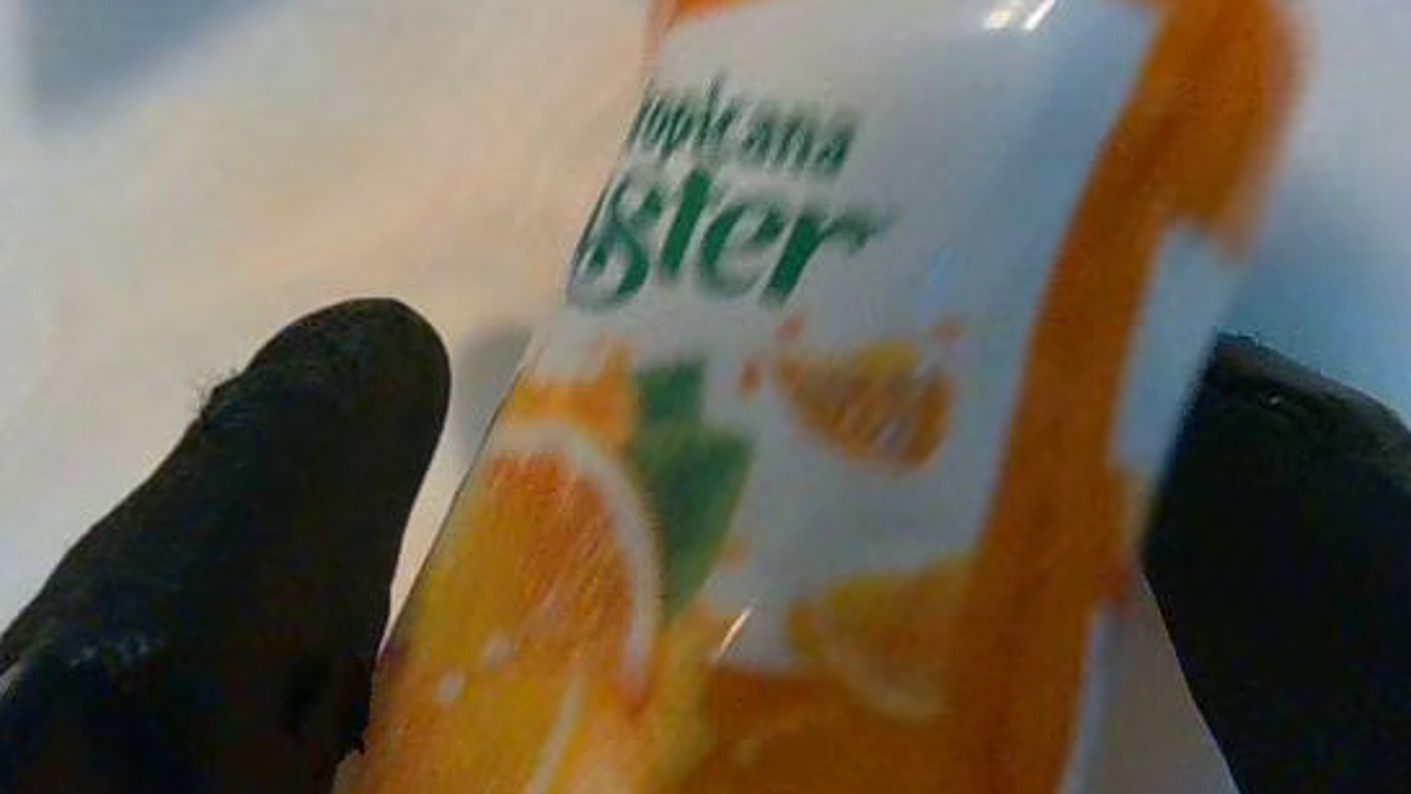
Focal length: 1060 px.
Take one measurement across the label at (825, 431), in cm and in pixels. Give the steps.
Physical span ≈ 4.8 cm
Edges: (536, 337), (1141, 534)
Span in pixels = √((1141 − 536)² + (534 − 337)²) = 636 px
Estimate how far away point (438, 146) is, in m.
0.137
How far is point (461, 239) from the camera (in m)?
0.135
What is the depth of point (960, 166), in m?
0.072
